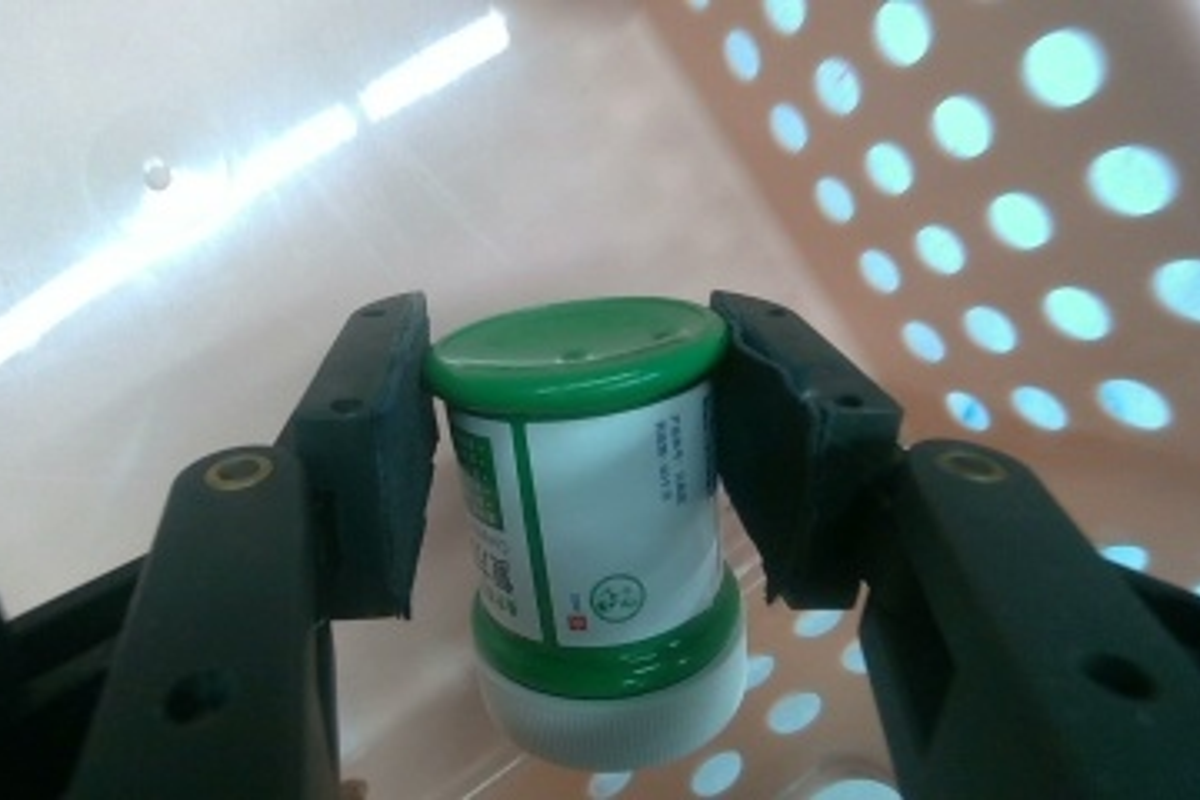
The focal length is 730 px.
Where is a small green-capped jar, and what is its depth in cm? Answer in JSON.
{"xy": [571, 381], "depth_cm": 8.7}
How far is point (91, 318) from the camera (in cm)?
13.4
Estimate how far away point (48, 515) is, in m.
0.134
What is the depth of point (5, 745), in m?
0.060
